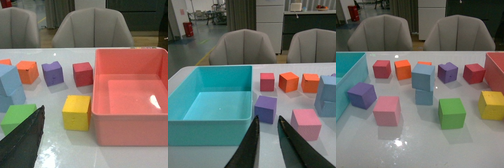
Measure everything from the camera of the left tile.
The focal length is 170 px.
What is the projected distance from the fingertips to the pink bin located at (139, 126) along the approach direction in meters? Format: JSON
Answer: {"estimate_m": 0.155}
The pink bin located at (139, 126) sideways from the fingers: how far in meters? Format: JSON Count right as positive.
Answer: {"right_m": 0.082}
camera view, up or down, to get the fingers pointed at the pink bin located at (139, 126)
Format: JSON
Answer: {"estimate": "down"}
